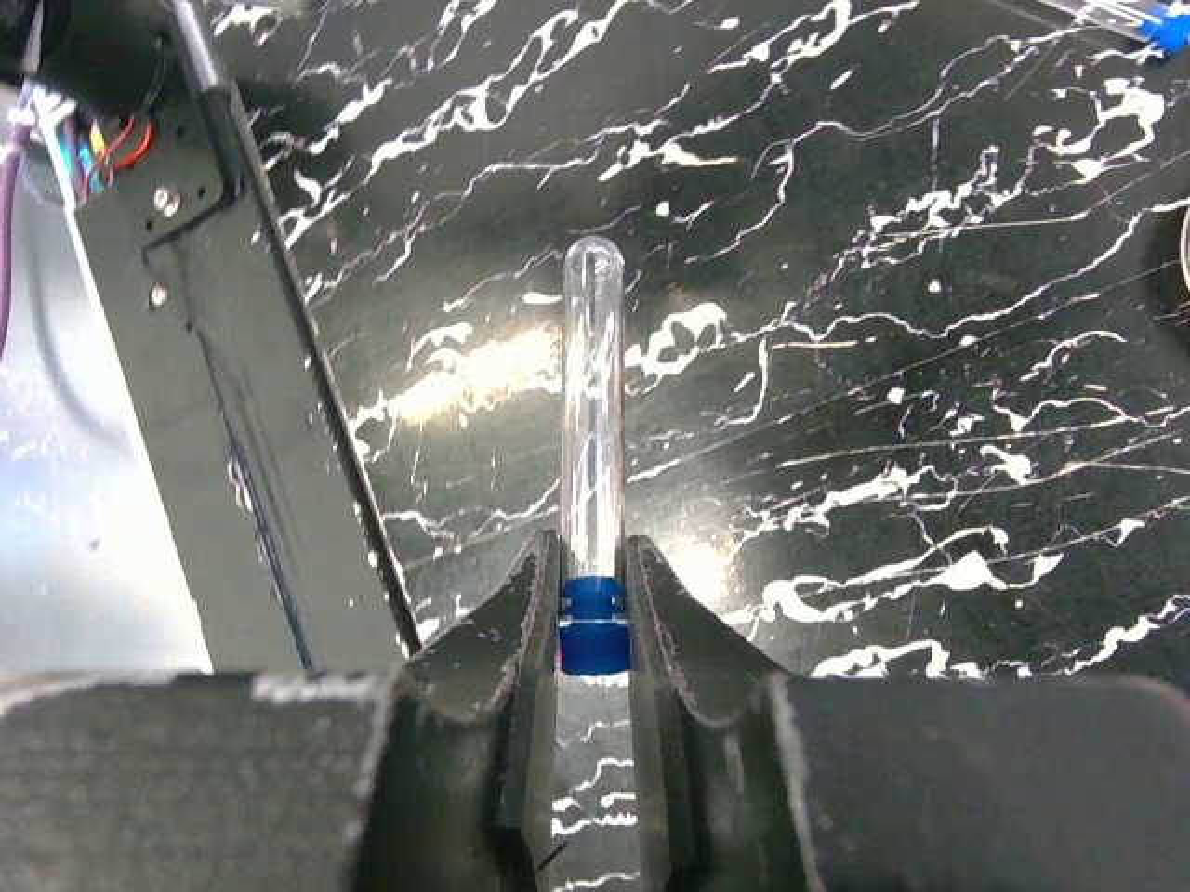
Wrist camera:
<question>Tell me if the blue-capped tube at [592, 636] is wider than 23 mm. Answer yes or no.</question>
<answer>No.</answer>
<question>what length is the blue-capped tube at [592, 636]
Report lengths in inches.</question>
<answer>Maybe 3.2 in.</answer>
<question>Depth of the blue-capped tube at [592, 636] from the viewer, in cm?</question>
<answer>I'd estimate 12.5 cm.</answer>
